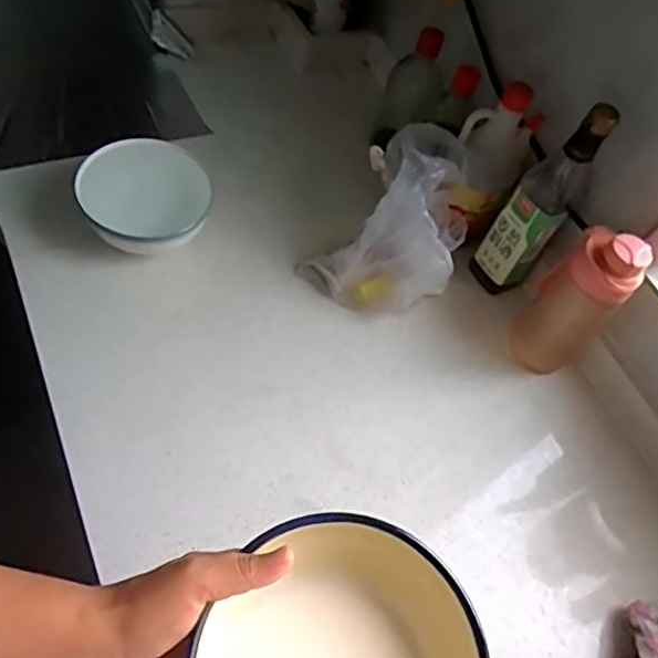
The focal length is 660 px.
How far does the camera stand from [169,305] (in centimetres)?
84.4

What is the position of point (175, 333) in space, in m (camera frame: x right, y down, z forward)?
(-0.194, 0.006, 0.821)

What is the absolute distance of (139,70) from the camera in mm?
1276

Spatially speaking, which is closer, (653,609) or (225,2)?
(653,609)

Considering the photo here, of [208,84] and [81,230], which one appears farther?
[208,84]

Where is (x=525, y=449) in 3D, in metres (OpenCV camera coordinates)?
(0.233, 0.143, 0.790)

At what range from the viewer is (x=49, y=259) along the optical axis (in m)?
0.881

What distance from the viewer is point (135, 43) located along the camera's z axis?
1.295 metres

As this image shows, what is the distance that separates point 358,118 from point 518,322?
403mm

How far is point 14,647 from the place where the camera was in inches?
13.49

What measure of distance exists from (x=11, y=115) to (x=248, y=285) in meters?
0.630

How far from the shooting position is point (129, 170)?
88.6cm

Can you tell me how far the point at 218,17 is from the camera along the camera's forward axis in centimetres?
133.7

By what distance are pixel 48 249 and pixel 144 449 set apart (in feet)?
1.167

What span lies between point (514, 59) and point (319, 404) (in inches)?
20.81

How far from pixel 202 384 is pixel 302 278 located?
0.718 feet

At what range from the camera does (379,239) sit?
0.803 meters

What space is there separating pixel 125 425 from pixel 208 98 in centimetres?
68.2

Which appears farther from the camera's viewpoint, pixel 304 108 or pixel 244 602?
pixel 304 108

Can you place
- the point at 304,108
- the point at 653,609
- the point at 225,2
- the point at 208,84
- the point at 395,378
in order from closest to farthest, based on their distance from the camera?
1. the point at 653,609
2. the point at 395,378
3. the point at 304,108
4. the point at 208,84
5. the point at 225,2

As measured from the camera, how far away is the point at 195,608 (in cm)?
36.8

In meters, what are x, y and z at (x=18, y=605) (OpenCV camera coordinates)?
(-0.172, 0.153, 0.352)

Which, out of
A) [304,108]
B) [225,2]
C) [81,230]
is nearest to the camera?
[81,230]
